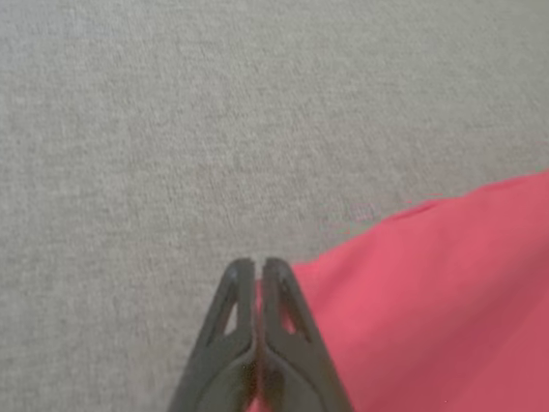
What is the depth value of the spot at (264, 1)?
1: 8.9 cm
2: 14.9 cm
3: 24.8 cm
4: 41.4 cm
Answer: 3
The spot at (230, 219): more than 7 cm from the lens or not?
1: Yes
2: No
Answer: 1
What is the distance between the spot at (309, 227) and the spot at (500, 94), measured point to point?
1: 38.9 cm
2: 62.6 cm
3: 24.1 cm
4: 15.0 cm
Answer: 4
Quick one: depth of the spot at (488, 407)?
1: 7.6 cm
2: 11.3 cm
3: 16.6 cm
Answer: 3
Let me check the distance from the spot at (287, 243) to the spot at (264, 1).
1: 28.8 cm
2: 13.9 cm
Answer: 2
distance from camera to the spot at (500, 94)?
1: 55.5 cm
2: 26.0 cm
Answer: 2
